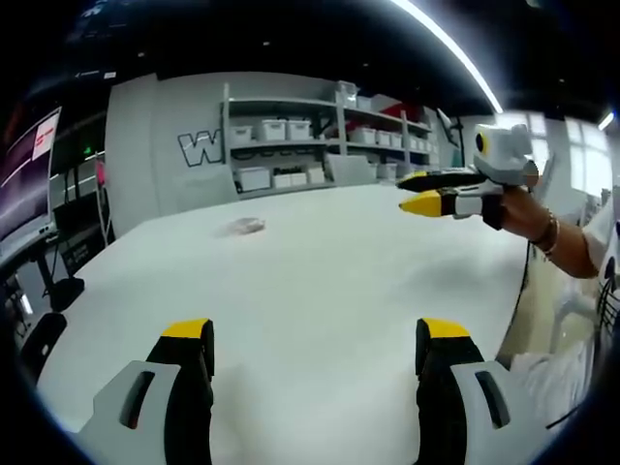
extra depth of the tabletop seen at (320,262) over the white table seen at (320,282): 0.05 m
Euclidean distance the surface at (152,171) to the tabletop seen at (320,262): 2.63 m
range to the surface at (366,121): 3.05 m
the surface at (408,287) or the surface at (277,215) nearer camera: the surface at (408,287)
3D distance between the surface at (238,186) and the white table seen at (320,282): 2.44 m
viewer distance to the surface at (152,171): 1.84 m
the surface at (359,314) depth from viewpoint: 0.17 m
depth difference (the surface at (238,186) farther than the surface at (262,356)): 2.26 m
